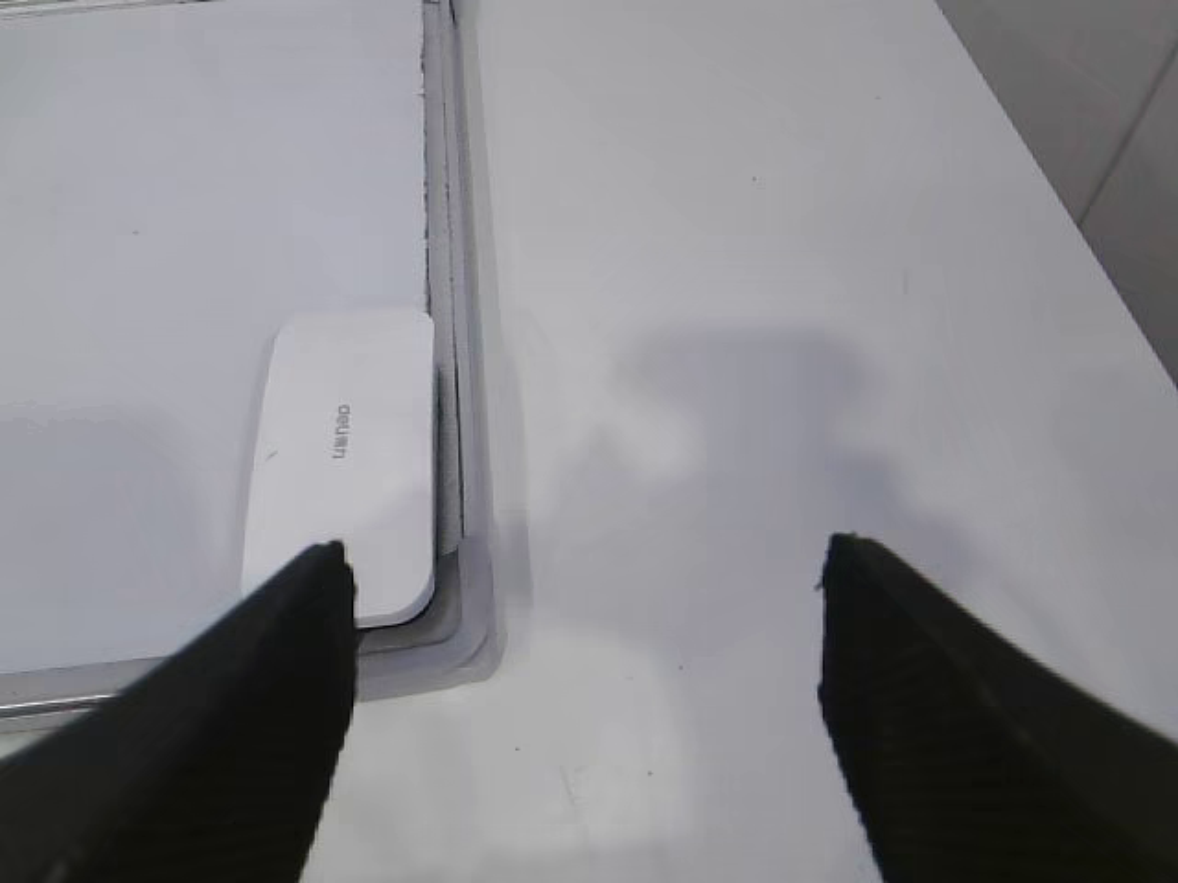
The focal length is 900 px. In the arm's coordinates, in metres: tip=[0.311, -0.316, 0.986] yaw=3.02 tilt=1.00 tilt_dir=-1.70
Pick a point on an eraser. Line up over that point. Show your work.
Eraser: pixel (346, 464)
Going straight down, the gripper lands at: (563, 820)
Error right in the picture ≈ -0.071 m
Error up in the picture ≈ 0.100 m
Picture right, in the arm's axes = (cos(yaw), sin(yaw)) = (cos(3.02), sin(3.02)) = (-0.993, 0.121)
Picture up, in the arm's axes = (-sin(yaw), cos(yaw)) = (-0.121, -0.993)
Move = error right × picture right + error up × picture up = -0.071 × (-0.993, 0.121) + 0.100 × (-0.121, -0.993) = (0.058, -0.108) m
Target = tip + move = (0.311, -0.316) + (0.058, -0.108) = (0.369, -0.424) m
Distance to move = √(0.058² + (-0.108)²) = 0.123 m
Lined up before the move (within 0.02 m)? 0.123 ≥ 0.02, so no
